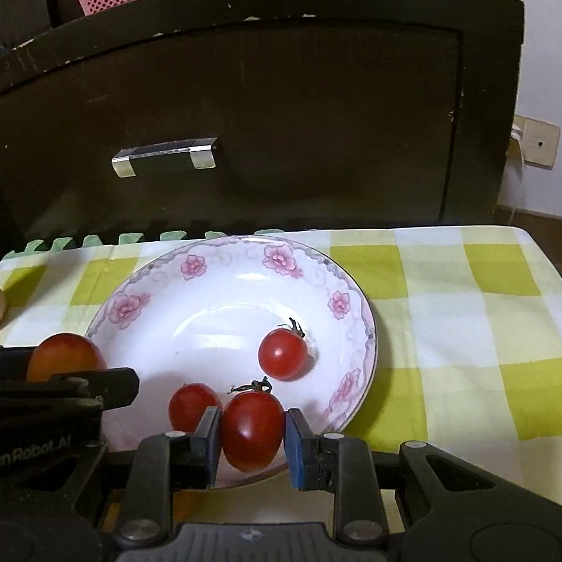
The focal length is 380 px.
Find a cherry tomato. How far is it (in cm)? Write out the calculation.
Pixel: (192, 399)
Opposite edges: (170, 422), (211, 389)
Span in the image = √((211 − 170)² + (422 − 389)²) = 53 px
Physical span ≈ 2.8 cm
Distance from the camera = focal length × physical span ÷ span in the image = 380 × 2.8 ÷ 53 = 20.1 cm
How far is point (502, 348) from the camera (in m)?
0.205
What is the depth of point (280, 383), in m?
0.219
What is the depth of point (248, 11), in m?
0.181
